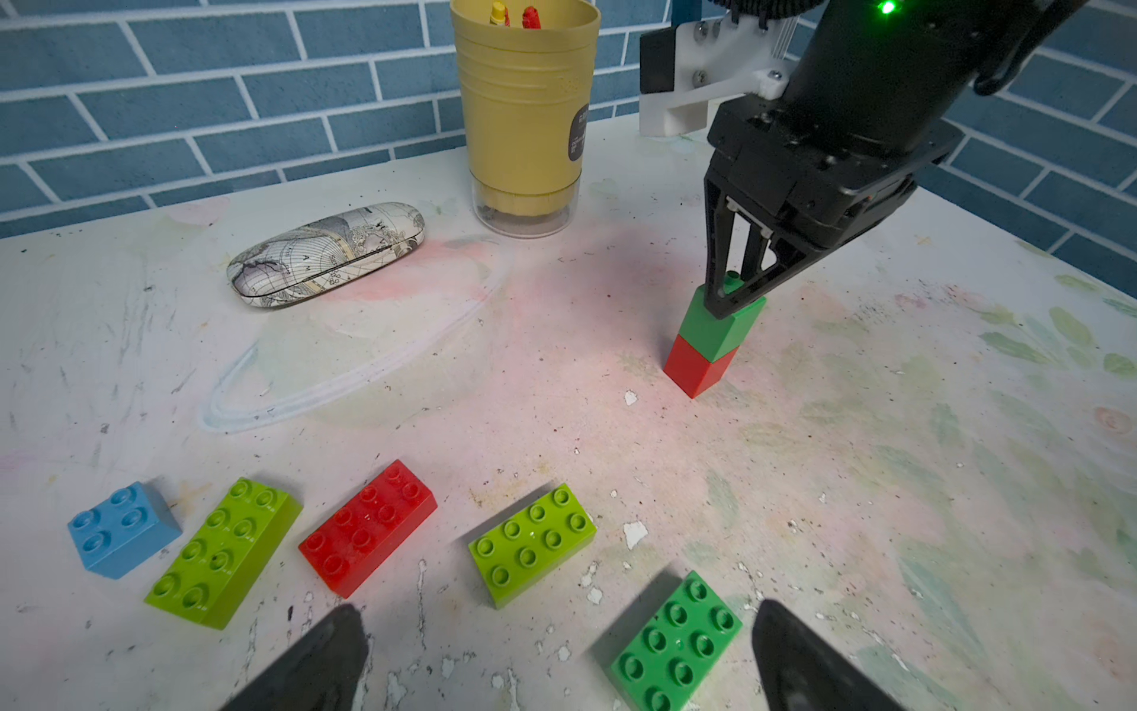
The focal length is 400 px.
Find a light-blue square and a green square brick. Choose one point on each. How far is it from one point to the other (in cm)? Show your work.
Light-blue square: pixel (119, 529), depth: about 20.8 cm
Green square brick: pixel (720, 330), depth: about 25.0 cm
Gap in the image plane: about 34.7 cm
Depth gap = 25.0 - 20.8 = 4.2 cm
Straight-line distance = sqrt(gap in the image plane^2 + depth gap^2) = sqrt(34.7^2 + 4.2^2) = 35.0 cm
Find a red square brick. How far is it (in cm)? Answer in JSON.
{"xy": [698, 369], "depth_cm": 27.9}
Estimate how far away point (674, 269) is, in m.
0.38
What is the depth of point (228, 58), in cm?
36.8
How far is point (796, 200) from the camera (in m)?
0.15
